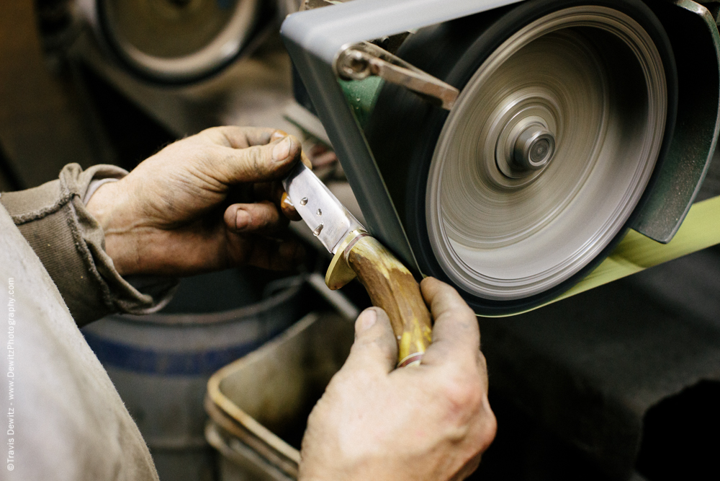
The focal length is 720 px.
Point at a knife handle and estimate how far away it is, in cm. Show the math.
Pixel: (392, 296)
Endpoints: (359, 236), (424, 352)
Size in pixels = √((424 - 359)² + (352 - 236)²) = 133 px
Real size ≈ 9.9 cm
Depth = focal length · real size / size in pixels = 720 · 9.9 / 133 = 53.6 cm
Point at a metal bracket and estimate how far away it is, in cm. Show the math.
Pixel: (393, 72)
Endpoints: (340, 53), (456, 96)
Size in pixels = √((456 - 340)² + (96 - 53)²) = 124 px
Real size ≈ 8.4 cm
Depth = focal length · real size / size in pixels = 720 · 8.4 / 124 = 48.8 cm
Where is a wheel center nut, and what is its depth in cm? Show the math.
Pixel: (533, 148)
Endpoints: (521, 168), (546, 129)
Size in pixels = √((546 - 521)² + (168 - 129)²) = 46 px
Real size ≈ 3.8 cm
Depth = focal length · real size / size in pixels = 720 · 3.8 / 46 = 59.5 cm
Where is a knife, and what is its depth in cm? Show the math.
Pixel: (363, 263)
Endpoints: (292, 171), (428, 345)
Size in pixels = √((428 - 292)² + (345 - 171)²) = 221 px
Real size ≈ 17.2 cm
Depth = focal length · real size / size in pixels = 720 · 17.2 / 221 = 56.0 cm
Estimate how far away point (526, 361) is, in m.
0.730
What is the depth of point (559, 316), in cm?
76.4
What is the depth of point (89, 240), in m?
0.712
